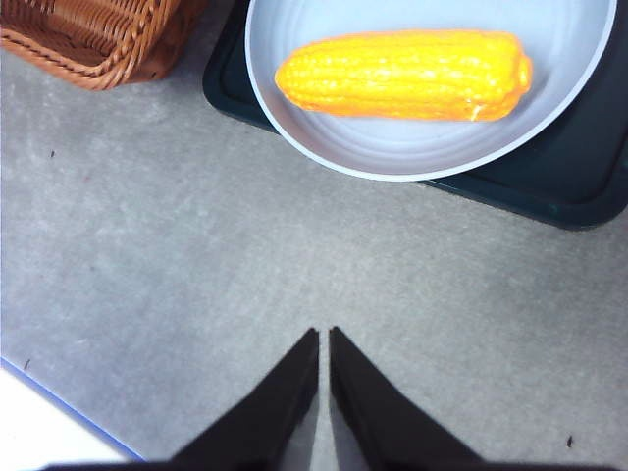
Input: Which horizontal direction in the frame leads the basket at (x=99, y=44) to the corn?
Output: right
Input: To get to the basket at (x=99, y=44) in this view, which way must the black tray at (x=565, y=179) slide, left or right?
Output: left
Input: Picture-wise, does getting the basket at (x=99, y=44) to the black tray at (x=565, y=179) require moving it down or up?
Output: down
